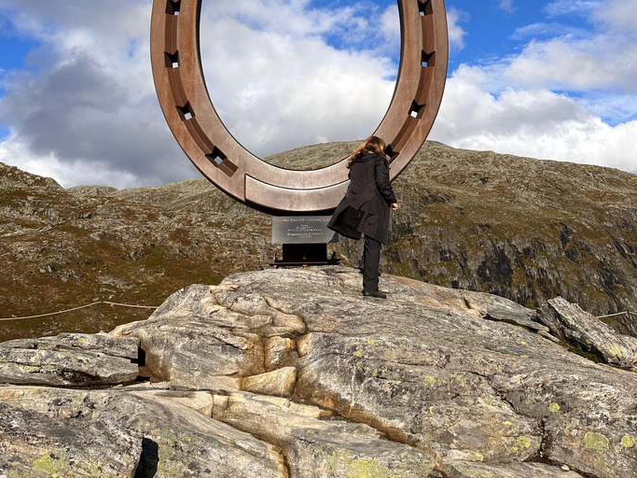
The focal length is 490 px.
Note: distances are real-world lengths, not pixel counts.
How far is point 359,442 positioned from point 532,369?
10.2 feet

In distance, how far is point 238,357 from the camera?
8.10 metres

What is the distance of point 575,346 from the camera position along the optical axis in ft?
37.4

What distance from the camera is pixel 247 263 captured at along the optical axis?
44.7 metres

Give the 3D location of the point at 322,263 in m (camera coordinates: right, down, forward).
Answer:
(0.12, 0.79, 15.65)

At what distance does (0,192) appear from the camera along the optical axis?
207 feet

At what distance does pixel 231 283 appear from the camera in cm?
1209

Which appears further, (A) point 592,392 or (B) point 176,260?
(B) point 176,260

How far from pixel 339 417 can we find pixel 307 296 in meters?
3.94

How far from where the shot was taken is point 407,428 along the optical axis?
252 inches

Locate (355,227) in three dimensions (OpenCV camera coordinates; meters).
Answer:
(0.84, -0.26, 11.00)

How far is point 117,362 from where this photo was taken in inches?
307

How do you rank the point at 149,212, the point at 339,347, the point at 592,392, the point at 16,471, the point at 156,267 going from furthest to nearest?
the point at 149,212, the point at 156,267, the point at 339,347, the point at 592,392, the point at 16,471

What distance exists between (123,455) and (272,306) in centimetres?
570

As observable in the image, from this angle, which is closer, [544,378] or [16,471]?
[16,471]

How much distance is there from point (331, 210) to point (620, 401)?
34.5 feet

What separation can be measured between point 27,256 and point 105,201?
2614cm

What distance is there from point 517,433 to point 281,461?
3.11m

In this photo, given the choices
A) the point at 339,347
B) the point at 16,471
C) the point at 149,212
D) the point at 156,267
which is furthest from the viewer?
the point at 149,212

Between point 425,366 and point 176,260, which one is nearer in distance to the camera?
point 425,366

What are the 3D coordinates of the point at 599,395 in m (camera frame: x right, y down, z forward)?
(3.75, 2.09, 6.41)

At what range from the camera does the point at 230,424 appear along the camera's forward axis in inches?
252

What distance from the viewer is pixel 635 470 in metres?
5.64
